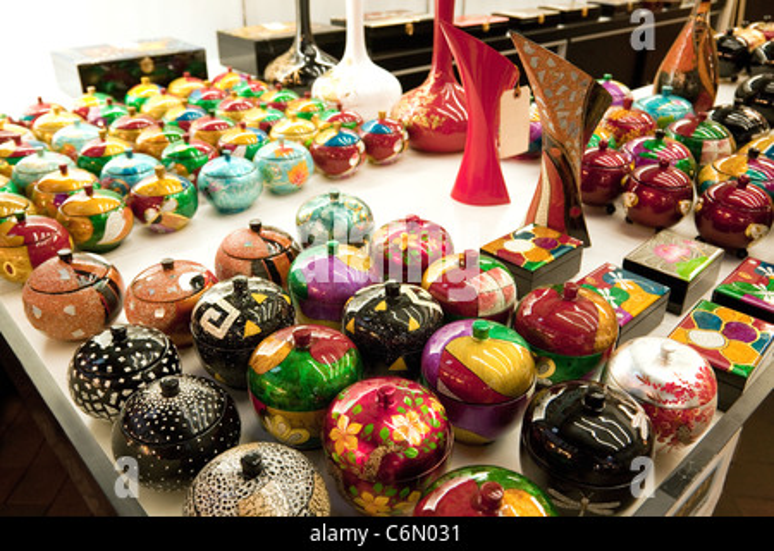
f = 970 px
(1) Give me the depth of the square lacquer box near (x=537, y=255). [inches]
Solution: The square lacquer box near (x=537, y=255) sits about 49.4 inches away.
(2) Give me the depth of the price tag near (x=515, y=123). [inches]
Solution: The price tag near (x=515, y=123) sits about 52.8 inches away.
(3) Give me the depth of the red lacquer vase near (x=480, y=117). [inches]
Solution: The red lacquer vase near (x=480, y=117) sits about 57.8 inches away.
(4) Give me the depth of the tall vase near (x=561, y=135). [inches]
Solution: The tall vase near (x=561, y=135) sits about 51.4 inches away.
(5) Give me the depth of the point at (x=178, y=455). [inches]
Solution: The point at (x=178, y=455) sits about 37.5 inches away.
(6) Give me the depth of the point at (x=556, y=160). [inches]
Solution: The point at (x=556, y=160) sits about 52.8 inches away.
